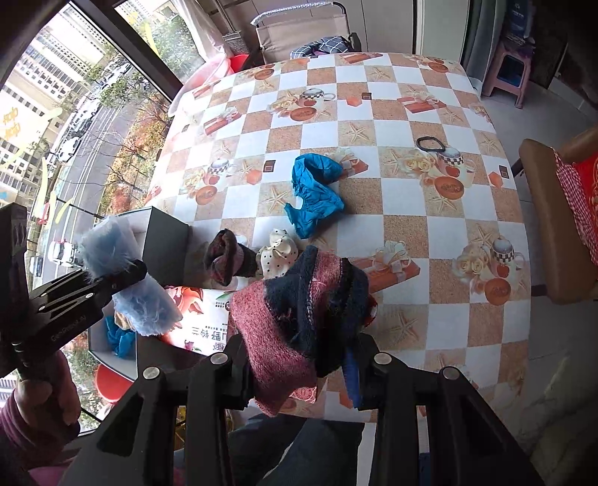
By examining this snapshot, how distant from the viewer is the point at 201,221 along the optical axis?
391 millimetres

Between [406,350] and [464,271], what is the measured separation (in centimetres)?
13.8

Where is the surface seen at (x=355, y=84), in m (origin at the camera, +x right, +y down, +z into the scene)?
(0.115, -0.360, 0.377)

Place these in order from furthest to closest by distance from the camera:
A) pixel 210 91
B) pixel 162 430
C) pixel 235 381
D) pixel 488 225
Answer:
pixel 210 91 > pixel 488 225 > pixel 235 381 > pixel 162 430

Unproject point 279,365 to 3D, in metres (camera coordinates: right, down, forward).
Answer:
(-0.008, 0.040, 0.077)

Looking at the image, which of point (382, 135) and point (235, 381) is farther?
point (382, 135)

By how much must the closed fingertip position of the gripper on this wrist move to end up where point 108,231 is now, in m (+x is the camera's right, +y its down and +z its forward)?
(-0.155, -0.055, 0.006)

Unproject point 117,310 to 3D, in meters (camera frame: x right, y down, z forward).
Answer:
(-0.178, 0.053, 0.167)

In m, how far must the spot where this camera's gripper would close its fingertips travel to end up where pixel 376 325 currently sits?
0.193

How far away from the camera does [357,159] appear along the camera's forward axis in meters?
0.342

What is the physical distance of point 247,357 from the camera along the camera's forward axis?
8.0 centimetres

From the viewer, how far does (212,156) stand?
422 mm

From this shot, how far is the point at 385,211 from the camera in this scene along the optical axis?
0.314 metres

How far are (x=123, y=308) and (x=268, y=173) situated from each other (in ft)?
1.000

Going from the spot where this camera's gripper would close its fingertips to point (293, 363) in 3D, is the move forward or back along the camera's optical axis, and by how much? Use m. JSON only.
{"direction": "back", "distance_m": 0.052}

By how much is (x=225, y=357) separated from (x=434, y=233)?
31.2cm

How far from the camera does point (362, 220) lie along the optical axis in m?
0.319

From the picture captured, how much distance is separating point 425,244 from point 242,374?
29.7 cm

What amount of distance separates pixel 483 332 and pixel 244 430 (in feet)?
1.633

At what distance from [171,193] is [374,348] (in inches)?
19.53

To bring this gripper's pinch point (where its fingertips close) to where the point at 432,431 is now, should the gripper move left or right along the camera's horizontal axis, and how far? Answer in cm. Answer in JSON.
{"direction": "right", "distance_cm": 4.2}

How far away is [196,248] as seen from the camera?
0.382 meters

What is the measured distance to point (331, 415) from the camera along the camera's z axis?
10.44 inches

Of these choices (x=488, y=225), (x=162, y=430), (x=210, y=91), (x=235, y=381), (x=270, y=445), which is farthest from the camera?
(x=210, y=91)

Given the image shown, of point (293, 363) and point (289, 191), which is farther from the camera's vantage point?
point (289, 191)

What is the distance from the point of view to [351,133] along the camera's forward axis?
35.4 cm

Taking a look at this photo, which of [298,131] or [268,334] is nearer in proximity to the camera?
[268,334]
